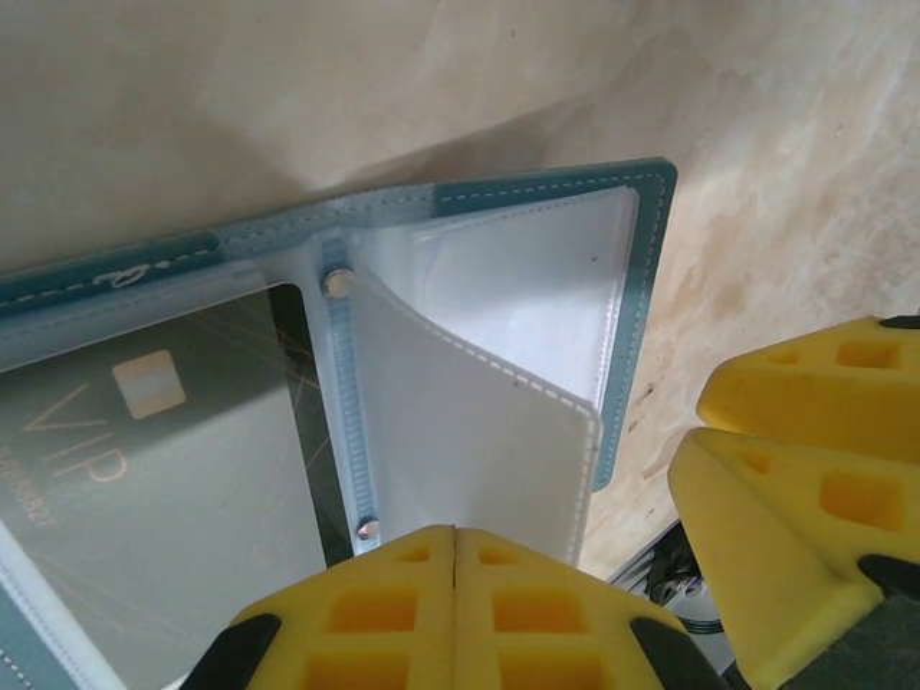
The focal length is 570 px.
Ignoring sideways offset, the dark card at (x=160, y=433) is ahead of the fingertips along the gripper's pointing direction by 12 mm.
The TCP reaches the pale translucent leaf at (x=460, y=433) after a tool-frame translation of 1 mm right, 18 mm up and 10 mm forward.
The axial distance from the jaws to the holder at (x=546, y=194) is 65 mm.
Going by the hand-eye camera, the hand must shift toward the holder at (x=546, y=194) up.
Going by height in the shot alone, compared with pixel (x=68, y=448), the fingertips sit lower.
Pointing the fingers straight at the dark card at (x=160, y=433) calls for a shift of 51 mm left and 16 mm up.
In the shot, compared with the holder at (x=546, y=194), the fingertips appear lower.
